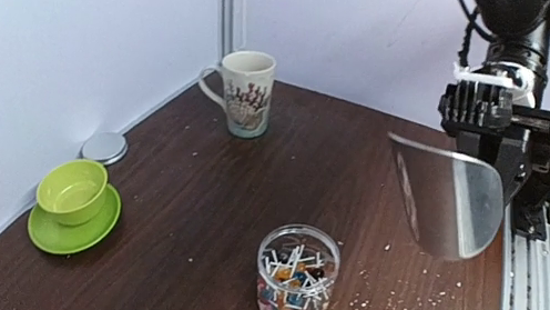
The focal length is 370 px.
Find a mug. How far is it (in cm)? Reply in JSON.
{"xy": [245, 82], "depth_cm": 60.6}
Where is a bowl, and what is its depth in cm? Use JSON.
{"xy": [72, 192], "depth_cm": 50.7}
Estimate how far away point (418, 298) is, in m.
0.449
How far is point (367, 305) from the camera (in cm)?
43.8
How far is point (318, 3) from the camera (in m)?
0.800
